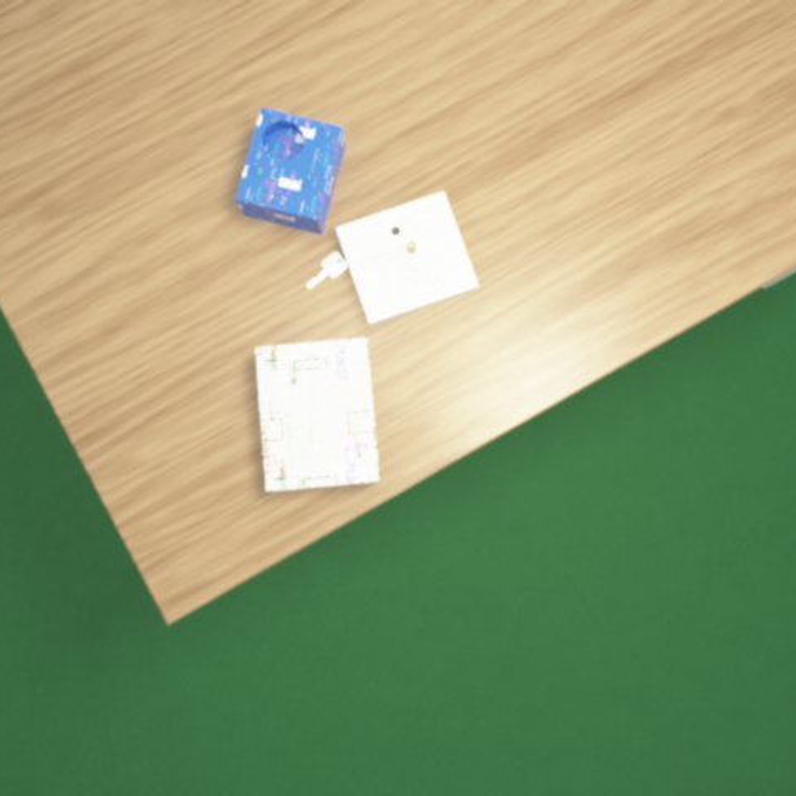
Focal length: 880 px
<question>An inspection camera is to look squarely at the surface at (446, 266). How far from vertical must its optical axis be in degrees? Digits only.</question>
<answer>0</answer>
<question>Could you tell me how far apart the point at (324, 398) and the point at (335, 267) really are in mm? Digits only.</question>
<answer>139</answer>
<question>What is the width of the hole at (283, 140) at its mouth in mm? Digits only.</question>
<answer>40</answer>
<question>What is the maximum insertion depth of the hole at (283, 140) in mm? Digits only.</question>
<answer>19</answer>
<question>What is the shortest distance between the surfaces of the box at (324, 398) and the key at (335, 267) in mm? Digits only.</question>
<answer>60</answer>
